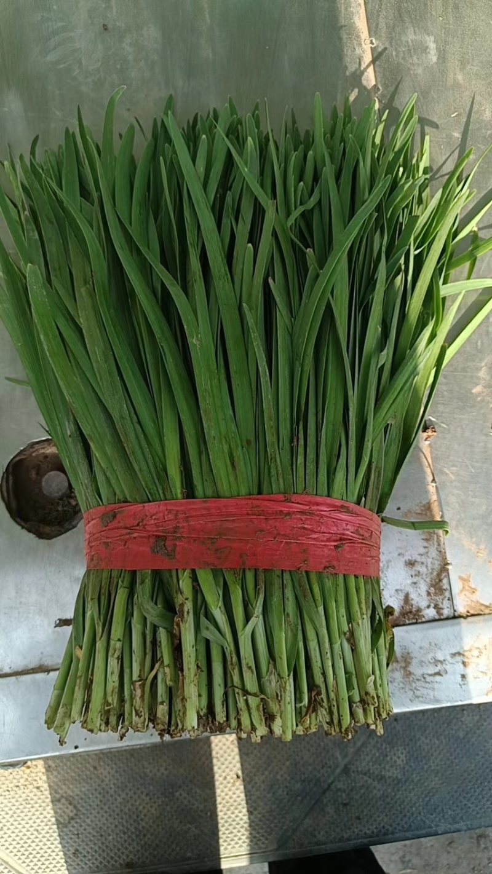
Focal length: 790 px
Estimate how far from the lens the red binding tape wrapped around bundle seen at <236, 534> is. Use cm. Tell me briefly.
39.9 cm, roughly.

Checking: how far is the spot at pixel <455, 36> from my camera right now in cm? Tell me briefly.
About 59.2 cm.

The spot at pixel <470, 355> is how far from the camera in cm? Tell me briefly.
Depth: 56.6 cm.

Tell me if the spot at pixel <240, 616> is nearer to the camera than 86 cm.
Yes

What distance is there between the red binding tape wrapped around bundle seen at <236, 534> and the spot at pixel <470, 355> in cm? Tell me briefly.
It's about 25.9 cm.

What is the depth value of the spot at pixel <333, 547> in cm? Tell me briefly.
Close to 41.2 cm.

